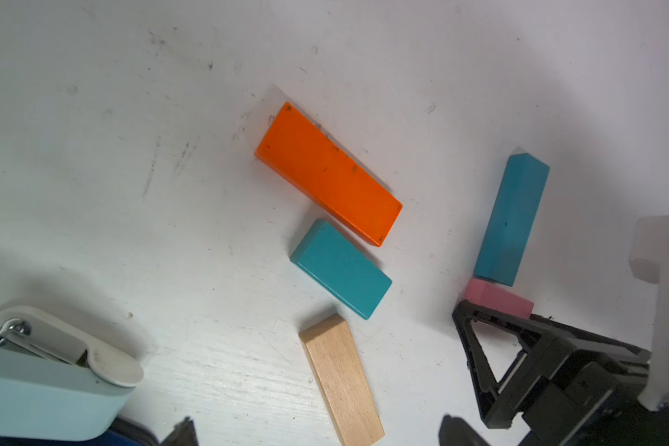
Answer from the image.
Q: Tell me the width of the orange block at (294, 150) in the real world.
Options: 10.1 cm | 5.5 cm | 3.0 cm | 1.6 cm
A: 3.0 cm
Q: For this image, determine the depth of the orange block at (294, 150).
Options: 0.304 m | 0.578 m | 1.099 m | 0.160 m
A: 0.160 m
